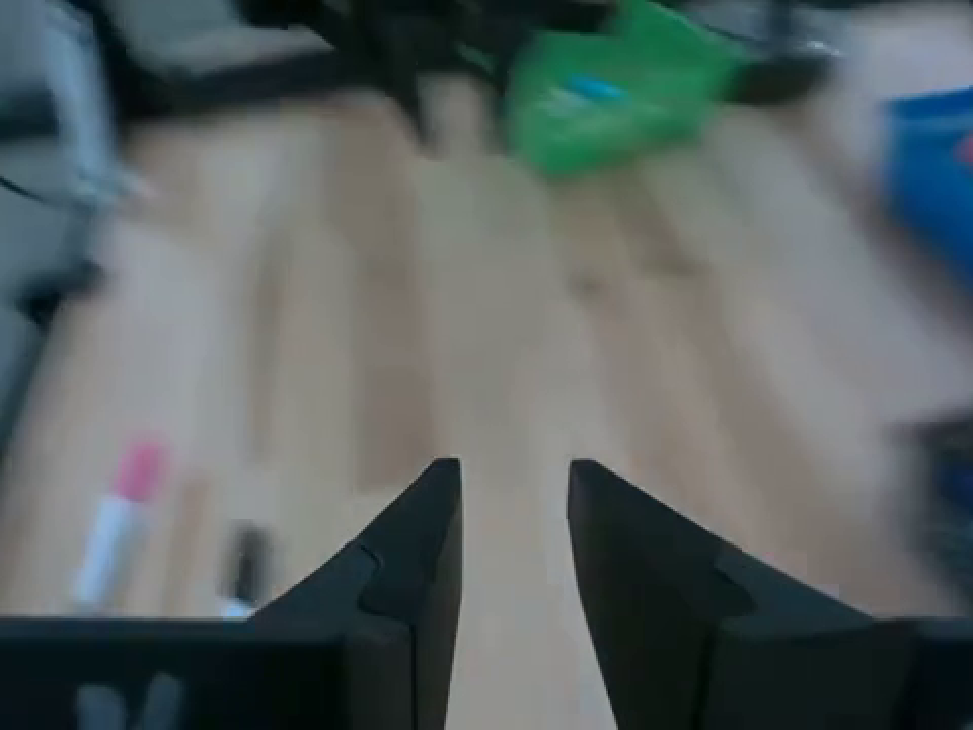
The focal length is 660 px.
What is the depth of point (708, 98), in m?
0.451
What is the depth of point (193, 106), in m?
0.572
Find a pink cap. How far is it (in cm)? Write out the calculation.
Location: (136, 485)
Edges: (131, 499), (152, 443)
Size in the image = √((152 - 131)² + (499 - 443)²) = 60 px
Real size ≈ 3.1 cm
Distance from the camera = focal length × real size / size in the image = 660 × 3.1 / 60 = 34.1 cm
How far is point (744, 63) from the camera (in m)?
0.482
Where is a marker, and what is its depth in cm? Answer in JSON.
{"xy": [118, 520], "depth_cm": 31.8}
